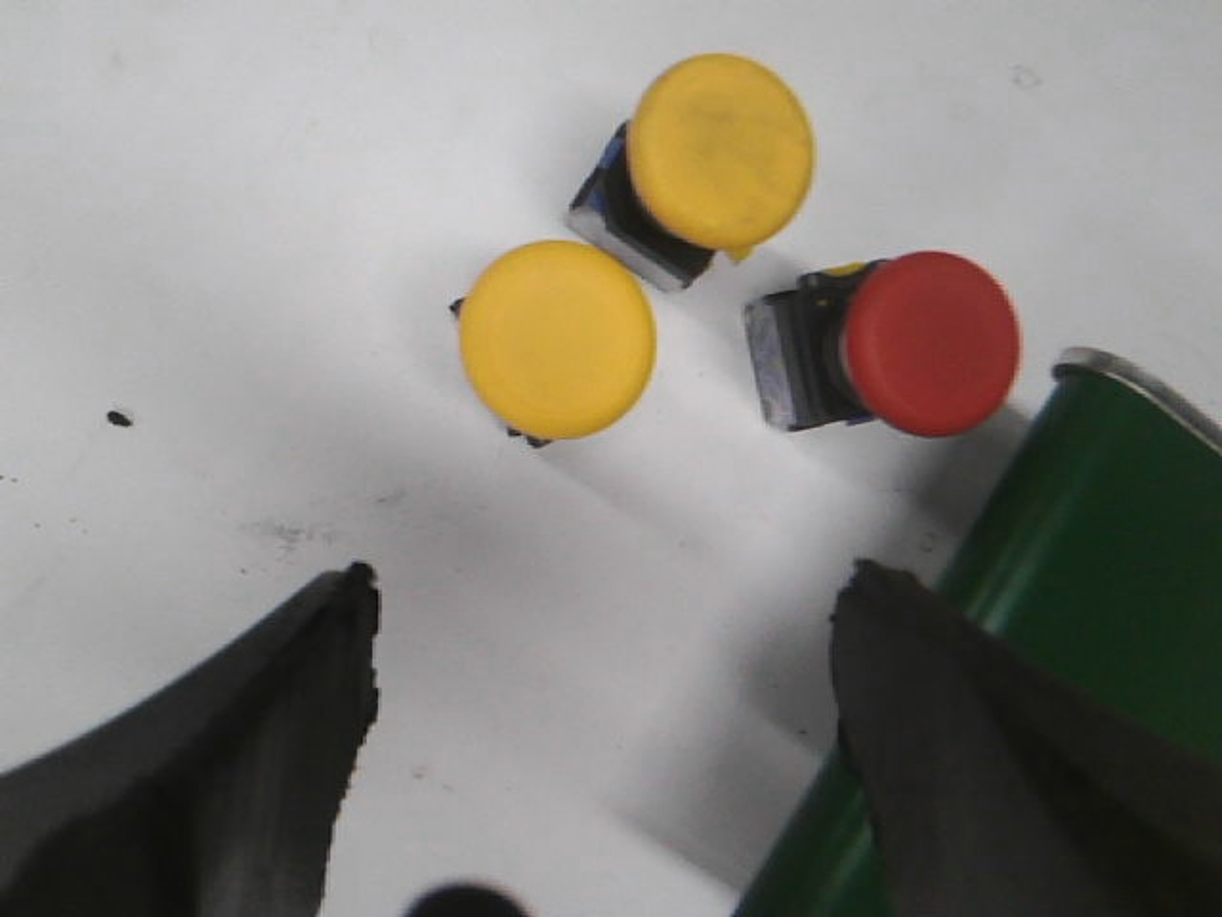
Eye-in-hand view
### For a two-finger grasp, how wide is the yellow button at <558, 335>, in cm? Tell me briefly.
The yellow button at <558, 335> is approximately 3.8 centimetres in width.

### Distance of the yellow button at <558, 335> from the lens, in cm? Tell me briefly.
The yellow button at <558, 335> lies at roughly 18.0 centimetres from the camera.

